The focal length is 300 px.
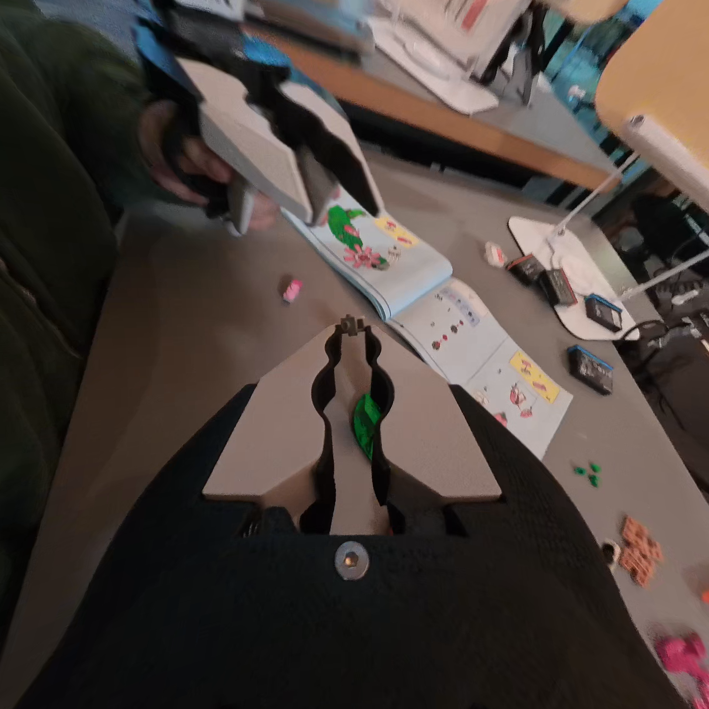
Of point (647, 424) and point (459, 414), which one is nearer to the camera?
point (459, 414)

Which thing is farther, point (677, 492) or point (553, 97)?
point (553, 97)

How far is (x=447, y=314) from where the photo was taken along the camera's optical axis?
0.316 metres

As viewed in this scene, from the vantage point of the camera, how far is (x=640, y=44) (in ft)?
1.051

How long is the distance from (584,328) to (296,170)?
0.440 metres

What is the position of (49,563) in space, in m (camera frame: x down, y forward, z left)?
(0.103, 0.147, 0.151)

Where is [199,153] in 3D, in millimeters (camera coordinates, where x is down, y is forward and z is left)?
(-111, 163, 85)

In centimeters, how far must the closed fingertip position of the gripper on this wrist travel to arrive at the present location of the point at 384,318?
14.0

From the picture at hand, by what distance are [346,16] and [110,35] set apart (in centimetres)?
27.3

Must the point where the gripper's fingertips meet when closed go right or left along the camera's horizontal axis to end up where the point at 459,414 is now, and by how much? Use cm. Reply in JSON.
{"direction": "right", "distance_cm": 3.0}

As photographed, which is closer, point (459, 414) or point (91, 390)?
point (459, 414)

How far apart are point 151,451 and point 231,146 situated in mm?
173

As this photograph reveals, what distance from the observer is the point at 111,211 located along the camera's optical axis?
244 millimetres

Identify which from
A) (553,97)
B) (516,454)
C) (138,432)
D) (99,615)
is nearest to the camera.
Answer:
(99,615)

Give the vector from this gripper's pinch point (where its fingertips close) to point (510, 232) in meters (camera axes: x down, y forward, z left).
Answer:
(-0.177, 0.311, -0.244)

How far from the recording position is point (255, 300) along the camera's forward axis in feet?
0.841

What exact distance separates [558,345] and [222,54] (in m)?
0.413

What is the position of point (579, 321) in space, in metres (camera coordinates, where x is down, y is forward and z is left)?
(-0.045, 0.405, -0.307)

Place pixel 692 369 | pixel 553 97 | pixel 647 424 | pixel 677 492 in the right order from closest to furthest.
pixel 677 492 → pixel 647 424 → pixel 692 369 → pixel 553 97

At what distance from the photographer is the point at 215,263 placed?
0.259 meters

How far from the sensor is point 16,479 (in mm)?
136

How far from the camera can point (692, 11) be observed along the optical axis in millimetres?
296

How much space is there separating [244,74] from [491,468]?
0.718 ft

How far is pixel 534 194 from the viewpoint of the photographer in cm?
59.4

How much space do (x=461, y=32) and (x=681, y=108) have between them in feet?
1.137

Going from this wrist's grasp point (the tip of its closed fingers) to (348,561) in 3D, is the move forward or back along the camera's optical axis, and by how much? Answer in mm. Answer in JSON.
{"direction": "back", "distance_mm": 101}

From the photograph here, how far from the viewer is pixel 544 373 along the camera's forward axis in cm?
33.9
